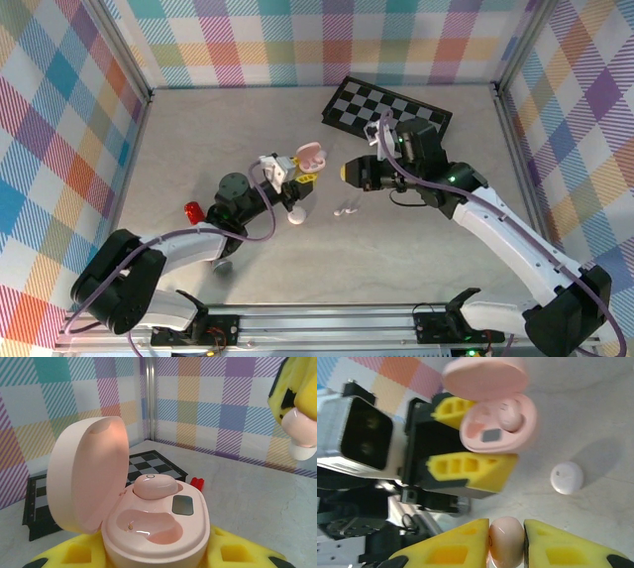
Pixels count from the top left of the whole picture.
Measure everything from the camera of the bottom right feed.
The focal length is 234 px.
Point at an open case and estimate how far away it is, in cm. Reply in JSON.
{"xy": [497, 422], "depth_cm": 15.3}
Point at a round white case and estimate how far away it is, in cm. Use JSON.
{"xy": [566, 478], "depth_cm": 33.8}
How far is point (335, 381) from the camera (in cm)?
56.8
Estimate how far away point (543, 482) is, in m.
0.39
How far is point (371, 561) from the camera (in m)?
0.41
